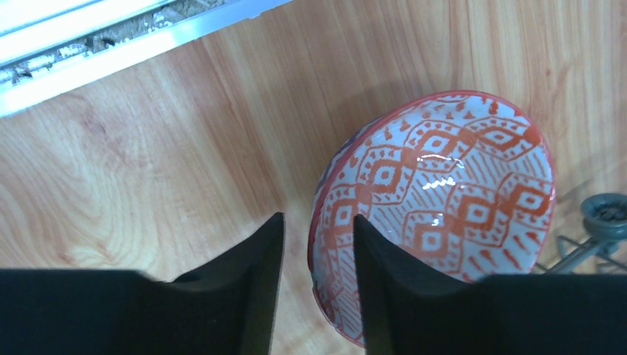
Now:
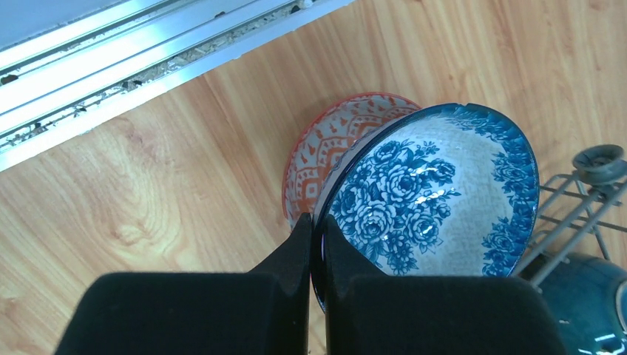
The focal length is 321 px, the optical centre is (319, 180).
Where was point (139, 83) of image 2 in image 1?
[110, 43]
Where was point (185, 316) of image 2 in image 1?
on the gripper
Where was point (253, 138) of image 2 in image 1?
[267, 138]
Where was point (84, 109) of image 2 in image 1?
[28, 73]
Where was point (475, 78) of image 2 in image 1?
[580, 76]
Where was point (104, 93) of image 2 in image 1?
[58, 53]
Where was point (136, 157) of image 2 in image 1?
[96, 154]
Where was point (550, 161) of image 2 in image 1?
out of view
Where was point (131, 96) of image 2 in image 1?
[94, 62]
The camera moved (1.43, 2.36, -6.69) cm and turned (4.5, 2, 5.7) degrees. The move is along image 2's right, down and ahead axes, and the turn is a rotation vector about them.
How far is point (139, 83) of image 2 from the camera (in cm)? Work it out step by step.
Same point in image 1: (110, 43)
Lens distortion: small
Corrected for the turn = (110, 43) rotated by (-4.5, -2, -5.7) degrees = (88, 91)
Shift in x = 88 - 139 = -51 px
Pixels from centre = 88 - 319 = -231 px
Depth = (focal length * move right - pixels from centre * move ahead) / shift = (321 * 1.43 - (-231) * (-6.69)) / (-51) = (459.03 - 1545.39) / (-51) = -1086.36 / (-51) = 21.3 cm
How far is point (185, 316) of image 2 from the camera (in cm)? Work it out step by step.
Same point in image 1: it moves with the camera, so can't triangulate
Depth by eye ~ 3.2 cm
